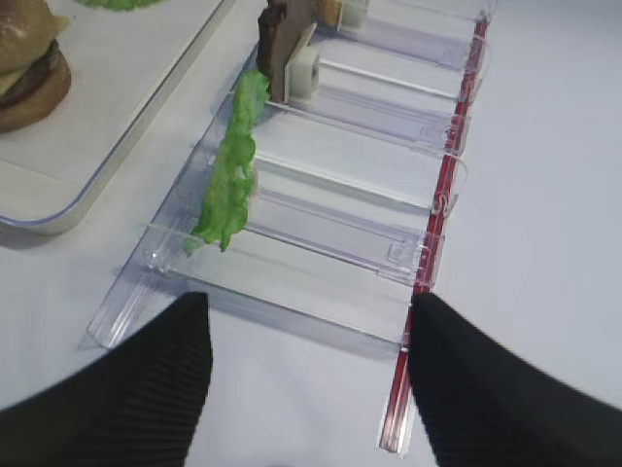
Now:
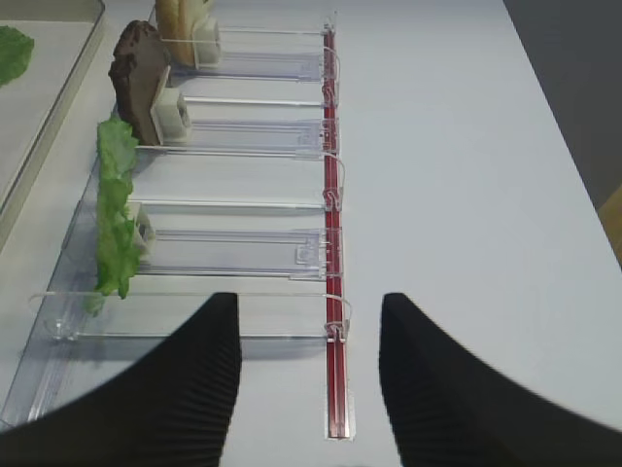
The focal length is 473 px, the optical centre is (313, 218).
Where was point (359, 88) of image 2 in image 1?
[501, 89]
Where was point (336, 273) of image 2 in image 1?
[426, 282]
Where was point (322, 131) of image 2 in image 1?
[448, 127]
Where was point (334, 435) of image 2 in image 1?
[386, 446]
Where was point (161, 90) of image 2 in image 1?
[302, 48]
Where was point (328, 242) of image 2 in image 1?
[425, 247]
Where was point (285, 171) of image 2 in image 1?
[399, 161]
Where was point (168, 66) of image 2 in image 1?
[314, 23]
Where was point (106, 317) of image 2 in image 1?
[197, 260]
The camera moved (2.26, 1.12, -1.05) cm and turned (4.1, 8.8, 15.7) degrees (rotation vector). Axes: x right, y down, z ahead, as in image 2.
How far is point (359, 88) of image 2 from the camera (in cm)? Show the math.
In image 1: (501, 89)
Lens distortion: small
With the camera's turn undone = (501, 89) rotated by (-4.1, -8.8, -15.7) degrees = (385, 95)
Disparity in x = 385 - 359 = 26 px
Pixels from centre = 385 - 313 = 72 px
Depth = (focal length * move right - pixels from centre * move ahead) / disparity = (473 * 2.26 - 72 * (-1.05)) / 26 = (1068.98 - (-75.6)) / 26 = 1144.58 / 26 = 44.0 cm
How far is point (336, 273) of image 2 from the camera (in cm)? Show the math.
In image 1: (426, 282)
Lens distortion: small
With the camera's turn undone = (426, 282) rotated by (-4.1, -8.8, -15.7) degrees = (370, 291)
Disparity in x = 370 - 336 = 34 px
Pixels from centre = 370 - 313 = 57 px
Depth = (focal length * move right - pixels from centre * move ahead) / disparity = (473 * 2.26 - 57 * (-1.05)) / 34 = (1068.98 - (-59.85)) / 34 = 1128.83 / 34 = 33.2 cm
